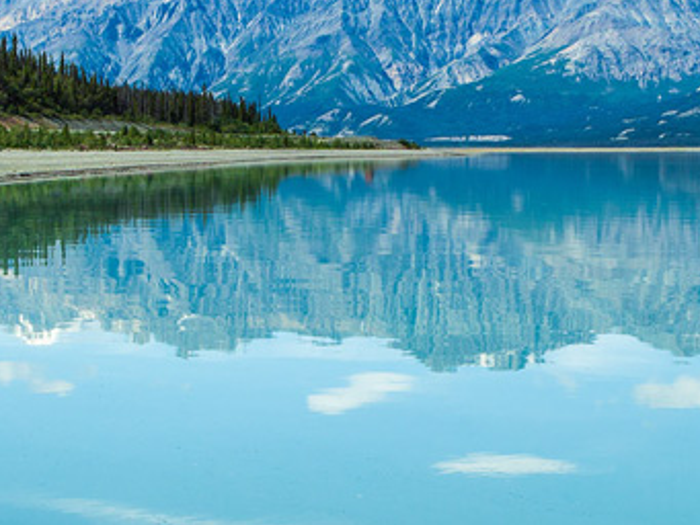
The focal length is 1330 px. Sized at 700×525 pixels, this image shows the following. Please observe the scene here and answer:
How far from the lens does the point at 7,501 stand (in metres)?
13.9

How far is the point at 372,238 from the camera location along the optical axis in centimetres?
4965

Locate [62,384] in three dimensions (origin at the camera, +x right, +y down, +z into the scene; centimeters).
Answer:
(-449, 191, 2062)

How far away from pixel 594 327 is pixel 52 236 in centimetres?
2567

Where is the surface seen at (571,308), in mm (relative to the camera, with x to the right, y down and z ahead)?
(4917, 1040, 29603)

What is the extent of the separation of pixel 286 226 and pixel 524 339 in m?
31.2

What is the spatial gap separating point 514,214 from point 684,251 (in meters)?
21.1

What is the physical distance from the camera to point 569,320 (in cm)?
2771

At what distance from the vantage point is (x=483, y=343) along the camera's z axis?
24.7m

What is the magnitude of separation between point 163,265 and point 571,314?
47.4 feet

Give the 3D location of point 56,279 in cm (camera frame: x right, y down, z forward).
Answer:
(-753, 46, 3402)

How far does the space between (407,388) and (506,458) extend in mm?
4760

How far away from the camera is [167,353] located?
23.7 m

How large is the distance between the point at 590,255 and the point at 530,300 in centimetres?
1260

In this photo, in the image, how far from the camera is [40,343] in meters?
24.4

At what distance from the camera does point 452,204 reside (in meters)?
75.3

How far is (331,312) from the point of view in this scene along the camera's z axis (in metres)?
29.5

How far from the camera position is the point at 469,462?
51.4 feet
